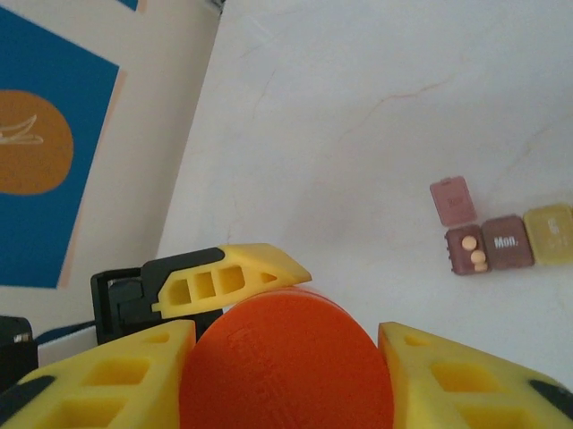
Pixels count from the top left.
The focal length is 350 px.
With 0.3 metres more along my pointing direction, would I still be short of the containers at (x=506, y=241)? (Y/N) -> N
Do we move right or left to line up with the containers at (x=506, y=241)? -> right
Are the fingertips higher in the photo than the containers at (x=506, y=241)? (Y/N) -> N
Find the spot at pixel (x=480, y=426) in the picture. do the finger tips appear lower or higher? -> higher
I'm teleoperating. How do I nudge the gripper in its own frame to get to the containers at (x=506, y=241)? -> 0.163 metres to the right, 0.063 metres down and 0.157 metres forward
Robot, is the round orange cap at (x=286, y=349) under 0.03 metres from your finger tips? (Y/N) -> Y
